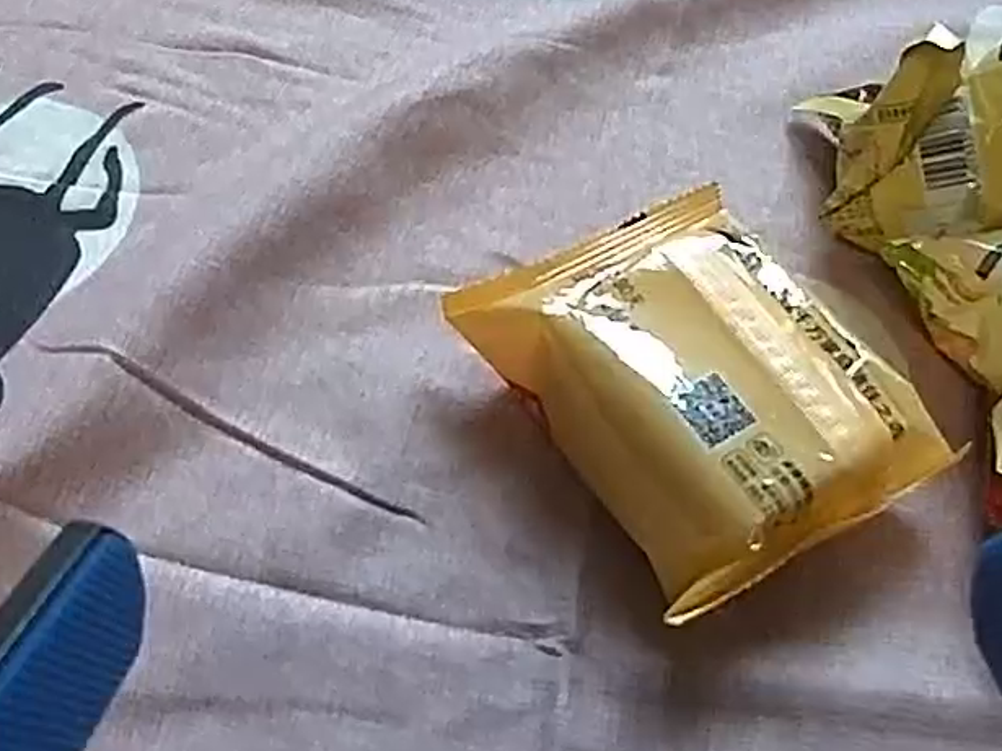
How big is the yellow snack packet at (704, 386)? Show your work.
Actual size ≈ 8.0 cm
Opposite edges: (596, 237), (817, 542)
Size in the image = √((817 - 596)² + (542 - 237)²) = 377 px
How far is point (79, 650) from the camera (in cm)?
8.8
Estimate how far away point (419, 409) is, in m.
0.205
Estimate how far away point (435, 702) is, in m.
0.167
